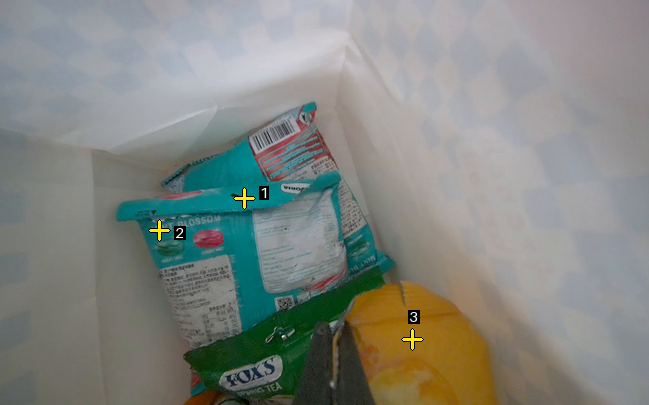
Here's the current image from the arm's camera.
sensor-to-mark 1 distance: 6 inches.
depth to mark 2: 6 inches.
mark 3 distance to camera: 4 inches.
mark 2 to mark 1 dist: 2 inches.
